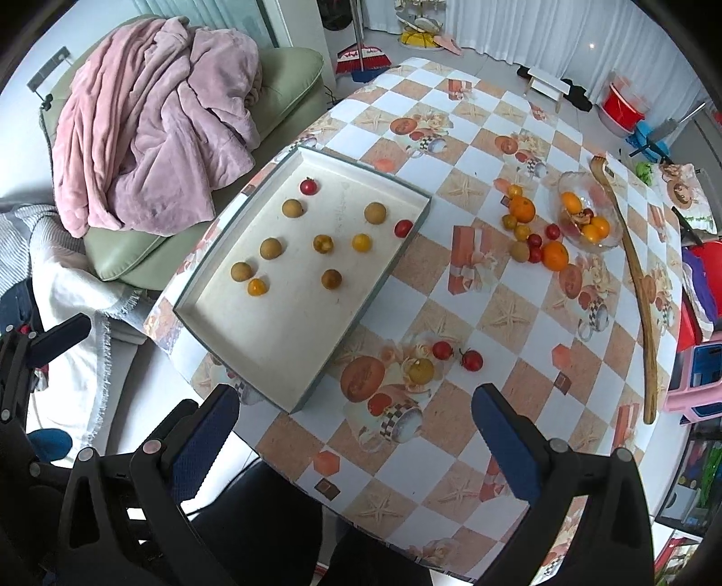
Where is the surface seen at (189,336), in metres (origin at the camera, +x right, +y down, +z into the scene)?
(-0.222, 0.039, 0.328)

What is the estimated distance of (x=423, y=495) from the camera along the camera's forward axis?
0.804 ft

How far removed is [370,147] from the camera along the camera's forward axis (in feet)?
1.22

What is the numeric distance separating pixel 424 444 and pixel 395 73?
65.1cm

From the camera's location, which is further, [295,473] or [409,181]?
[409,181]

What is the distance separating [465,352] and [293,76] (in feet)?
2.86

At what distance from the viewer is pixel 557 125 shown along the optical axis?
35.2 cm

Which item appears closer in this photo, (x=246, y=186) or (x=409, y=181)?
(x=409, y=181)

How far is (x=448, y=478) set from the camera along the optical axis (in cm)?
24.7

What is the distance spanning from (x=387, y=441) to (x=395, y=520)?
0.10 metres

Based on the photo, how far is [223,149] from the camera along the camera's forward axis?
0.52 meters

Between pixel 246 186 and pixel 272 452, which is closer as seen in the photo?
pixel 272 452

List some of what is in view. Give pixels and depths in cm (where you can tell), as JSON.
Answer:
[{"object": "tray", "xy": [407, 191], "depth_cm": 31.3}, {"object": "glass bowl", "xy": [607, 241]}]

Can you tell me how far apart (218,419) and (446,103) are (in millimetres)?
559

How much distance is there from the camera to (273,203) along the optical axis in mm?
358

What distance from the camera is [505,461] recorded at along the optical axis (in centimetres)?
7.3

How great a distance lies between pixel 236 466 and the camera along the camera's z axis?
32.10 inches

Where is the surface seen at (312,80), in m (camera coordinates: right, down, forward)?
(-0.130, -0.712, 0.642)
